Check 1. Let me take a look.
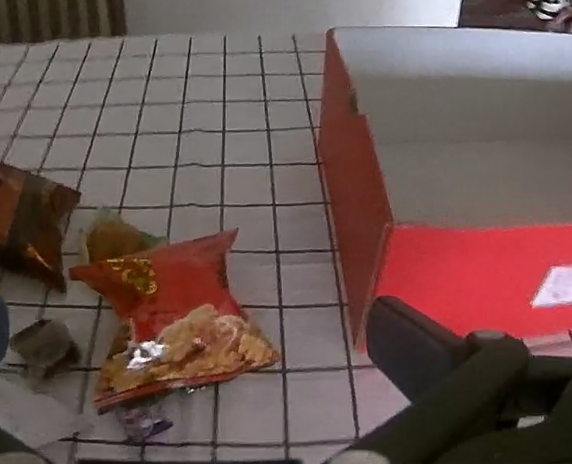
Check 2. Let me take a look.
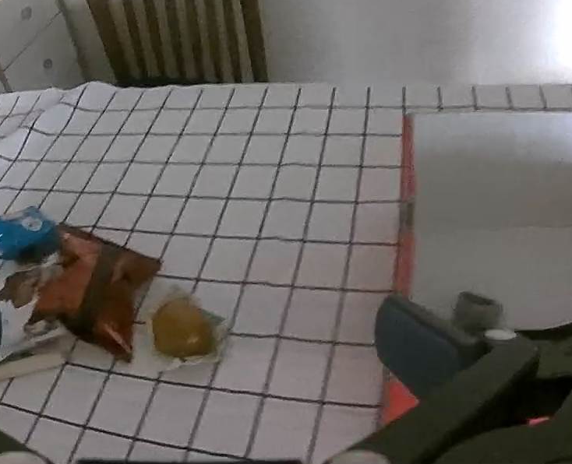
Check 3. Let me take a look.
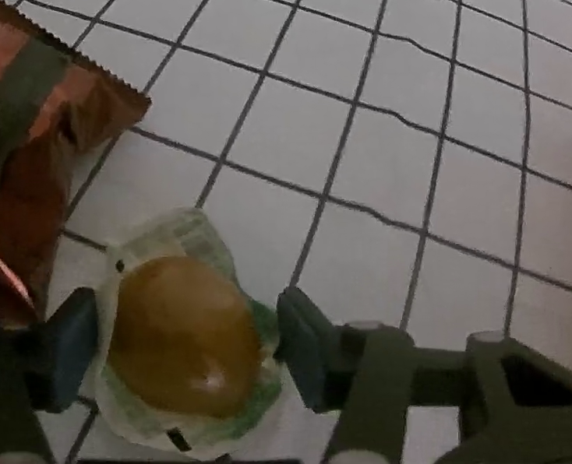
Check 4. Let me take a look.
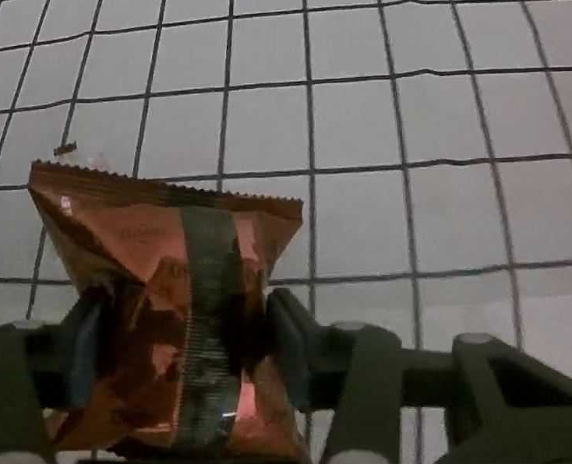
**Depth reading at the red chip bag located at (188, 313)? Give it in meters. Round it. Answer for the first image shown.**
It's about 0.29 metres away.

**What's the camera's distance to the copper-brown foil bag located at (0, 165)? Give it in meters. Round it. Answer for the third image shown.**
I'd estimate 0.14 metres.

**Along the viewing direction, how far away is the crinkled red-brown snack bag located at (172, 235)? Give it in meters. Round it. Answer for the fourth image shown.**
Close to 0.12 metres.

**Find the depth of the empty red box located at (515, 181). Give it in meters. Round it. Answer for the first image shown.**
It's 0.45 metres away.

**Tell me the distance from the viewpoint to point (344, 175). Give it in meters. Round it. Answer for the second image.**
I'd say 0.52 metres.

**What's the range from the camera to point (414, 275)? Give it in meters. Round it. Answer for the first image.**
That's 0.29 metres.

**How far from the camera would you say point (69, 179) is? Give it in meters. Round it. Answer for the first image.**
Estimated at 0.44 metres.

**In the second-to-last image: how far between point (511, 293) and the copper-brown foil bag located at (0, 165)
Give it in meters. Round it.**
~0.17 metres

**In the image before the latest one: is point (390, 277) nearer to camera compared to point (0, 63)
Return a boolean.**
False

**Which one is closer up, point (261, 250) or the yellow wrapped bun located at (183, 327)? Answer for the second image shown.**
I'd say the yellow wrapped bun located at (183, 327).

